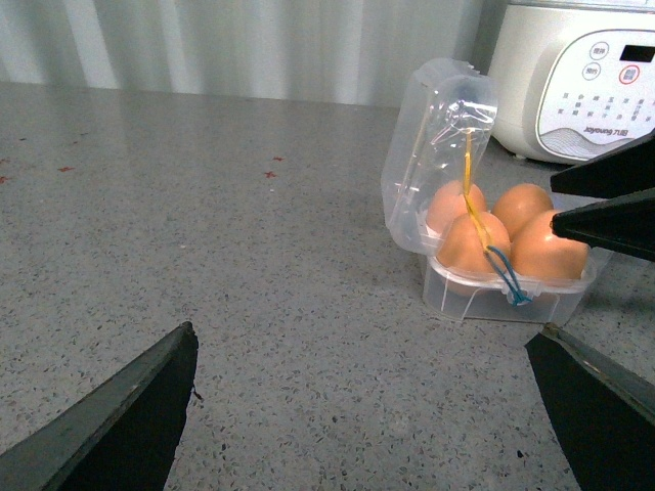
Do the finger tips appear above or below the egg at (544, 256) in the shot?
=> below
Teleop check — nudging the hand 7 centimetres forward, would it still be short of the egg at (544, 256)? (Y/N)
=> Y
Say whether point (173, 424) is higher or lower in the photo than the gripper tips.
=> lower
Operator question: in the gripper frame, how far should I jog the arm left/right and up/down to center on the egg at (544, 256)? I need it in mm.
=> 119 millimetres to the right, 52 millimetres down
